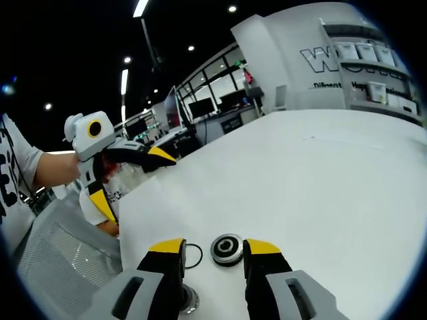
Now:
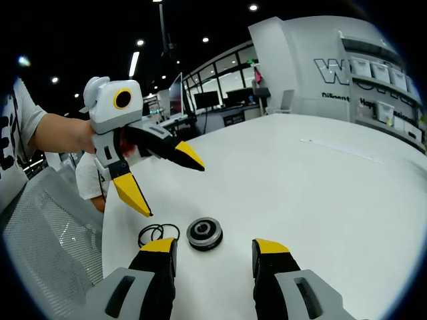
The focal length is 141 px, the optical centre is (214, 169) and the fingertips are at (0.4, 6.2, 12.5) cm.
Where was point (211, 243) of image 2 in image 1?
[236, 259]
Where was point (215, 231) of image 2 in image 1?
[238, 247]
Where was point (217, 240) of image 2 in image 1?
[240, 255]
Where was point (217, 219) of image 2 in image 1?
[236, 233]
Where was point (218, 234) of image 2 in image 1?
[241, 249]
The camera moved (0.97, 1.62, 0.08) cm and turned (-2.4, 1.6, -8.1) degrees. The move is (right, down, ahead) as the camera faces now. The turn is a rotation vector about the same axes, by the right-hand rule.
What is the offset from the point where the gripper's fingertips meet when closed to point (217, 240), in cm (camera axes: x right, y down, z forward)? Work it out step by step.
In image 1: (240, 255)
Lens distortion: too large to triangulate
Depth by eye ≈ 14.2 cm
Right of the camera ≈ 0.3 cm
Down from the camera ≈ 7.8 cm
From the fingertips = (right, down, depth) - fingertips = (0.3, 7.8, 14.2) - (0.4, 6.2, 12.5) = (-0.1, 1.6, 1.7) cm
If I closed now, would that point be between the fingertips? no
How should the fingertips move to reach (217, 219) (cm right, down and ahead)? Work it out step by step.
In image 1: (236, 233)
Lens distortion: small
Corrected for the turn = (236, 233) rotated by (2.4, -1.6, 8.1) degrees = (223, 228)
Parallax in y = 228 - 219 = 9 px, too small to triangulate
Depth by eye ≈ 18.9 cm
Right of the camera ≈ 0.3 cm
Down from the camera ≈ 6.9 cm
From the fingertips = (right, down, depth) - fingertips = (0.3, 6.9, 18.9) - (0.4, 6.2, 12.5) = (-0.1, 0.7, 6.4) cm
If I closed now, would that point be between the fingertips? no
